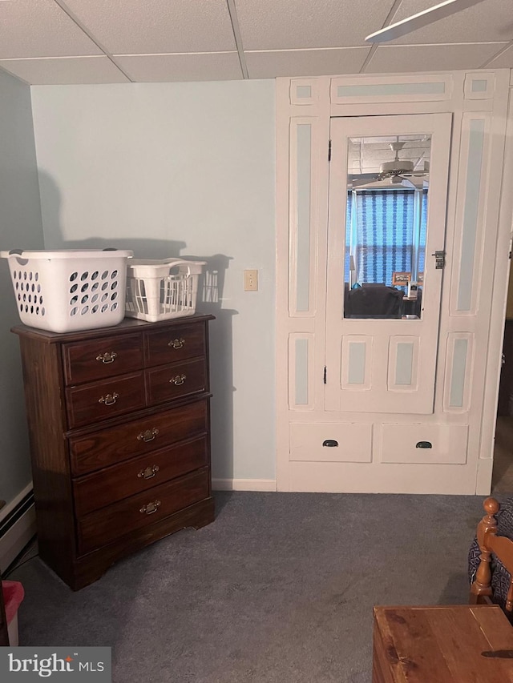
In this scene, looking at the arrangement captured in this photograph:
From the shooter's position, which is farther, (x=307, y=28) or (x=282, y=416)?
(x=282, y=416)

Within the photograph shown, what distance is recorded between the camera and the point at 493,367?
2.72 m

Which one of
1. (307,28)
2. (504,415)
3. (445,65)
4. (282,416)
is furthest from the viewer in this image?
(504,415)

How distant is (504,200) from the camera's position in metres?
2.54

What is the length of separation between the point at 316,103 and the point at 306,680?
246cm

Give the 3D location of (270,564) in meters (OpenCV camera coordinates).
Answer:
(0.06, 1.00, 2.27)

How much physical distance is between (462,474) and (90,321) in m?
2.17

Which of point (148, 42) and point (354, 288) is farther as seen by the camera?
point (354, 288)

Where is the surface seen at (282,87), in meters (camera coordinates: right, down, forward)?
(0.13, -1.26, 2.51)

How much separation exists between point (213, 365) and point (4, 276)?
1.14m

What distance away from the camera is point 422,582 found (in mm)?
2135

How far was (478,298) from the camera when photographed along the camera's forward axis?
265cm

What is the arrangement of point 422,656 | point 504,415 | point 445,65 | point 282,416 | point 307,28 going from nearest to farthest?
point 422,656 → point 307,28 → point 445,65 → point 282,416 → point 504,415

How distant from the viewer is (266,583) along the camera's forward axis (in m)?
2.15

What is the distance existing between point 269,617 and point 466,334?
1.70 metres

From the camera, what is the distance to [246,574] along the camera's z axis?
221 centimetres

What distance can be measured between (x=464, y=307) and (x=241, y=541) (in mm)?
1651

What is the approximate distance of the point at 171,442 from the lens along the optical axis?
235 cm

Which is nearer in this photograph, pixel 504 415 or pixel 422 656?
pixel 422 656

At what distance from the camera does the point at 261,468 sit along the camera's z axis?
2.93 m

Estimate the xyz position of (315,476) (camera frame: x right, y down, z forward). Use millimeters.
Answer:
(338, 771, 2896)

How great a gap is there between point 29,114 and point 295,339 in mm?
1780

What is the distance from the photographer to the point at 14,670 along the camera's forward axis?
152 cm
